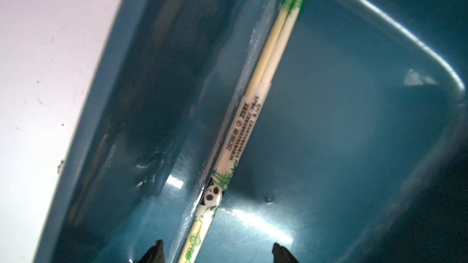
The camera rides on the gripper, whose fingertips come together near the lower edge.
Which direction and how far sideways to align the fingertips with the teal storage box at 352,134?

7.8 cm to the right

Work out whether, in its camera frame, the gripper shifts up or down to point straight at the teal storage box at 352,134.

Up

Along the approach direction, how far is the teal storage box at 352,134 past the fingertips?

3.7 cm

